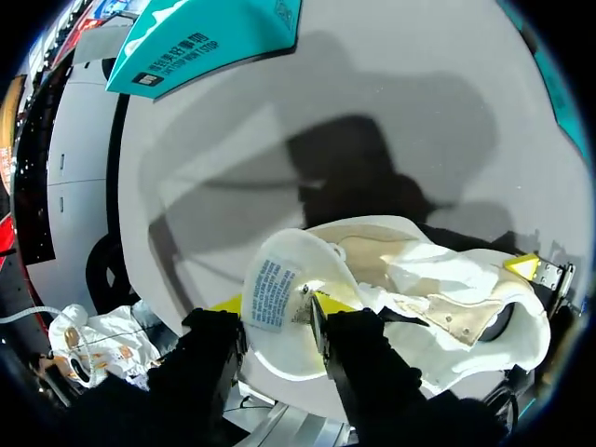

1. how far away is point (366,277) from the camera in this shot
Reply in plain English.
Point (366,277) has a depth from the camera of 15.8 cm.
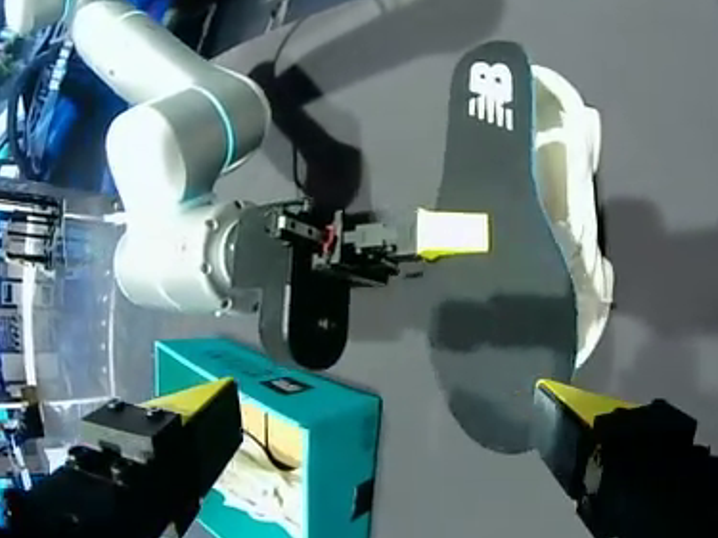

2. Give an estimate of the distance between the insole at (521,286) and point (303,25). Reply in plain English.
Between the insole at (521,286) and point (303,25), the distance is 67.2 cm.
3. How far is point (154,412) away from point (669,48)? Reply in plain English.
The vector from point (154,412) to point (669,48) has a length of 51.9 cm.
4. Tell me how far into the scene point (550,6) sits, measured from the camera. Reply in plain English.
The z-distance from the camera to point (550,6) is 38.4 cm.
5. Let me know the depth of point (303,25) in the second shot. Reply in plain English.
Point (303,25) in the second shot has a depth from the camera of 65.2 cm.
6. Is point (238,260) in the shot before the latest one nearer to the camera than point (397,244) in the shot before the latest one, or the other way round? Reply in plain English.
Point (397,244) in the shot before the latest one and point (238,260) in the shot before the latest one differ in depth, and the closer of them is point (397,244) in the shot before the latest one.
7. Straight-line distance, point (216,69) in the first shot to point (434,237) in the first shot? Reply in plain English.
Point (434,237) in the first shot lies at a distance from point (216,69) in the first shot of about 37.2 cm.
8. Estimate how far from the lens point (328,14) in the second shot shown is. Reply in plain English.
Seen from the camera, point (328,14) in the second shot shown lies at a depth of 61.3 cm.
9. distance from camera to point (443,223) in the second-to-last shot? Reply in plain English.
Seen from the camera, point (443,223) in the second-to-last shot lies at a depth of 14.6 cm.
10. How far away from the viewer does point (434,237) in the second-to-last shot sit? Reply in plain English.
Seen from the camera, point (434,237) in the second-to-last shot lies at a depth of 15.3 cm.
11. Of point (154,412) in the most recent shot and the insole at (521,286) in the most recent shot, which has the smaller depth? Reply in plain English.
Looking at point (154,412) in the most recent shot and the insole at (521,286) in the most recent shot, what sits nearer the lens is point (154,412) in the most recent shot.
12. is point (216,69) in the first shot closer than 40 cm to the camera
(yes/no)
yes
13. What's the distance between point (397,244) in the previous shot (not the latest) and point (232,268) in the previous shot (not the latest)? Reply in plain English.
The estimated distance from point (232,268) in the previous shot (not the latest) to point (397,244) in the previous shot (not the latest) is 21.5 cm.
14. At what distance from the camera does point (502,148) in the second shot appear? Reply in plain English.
The range from the camera to point (502,148) in the second shot is 22.0 cm.
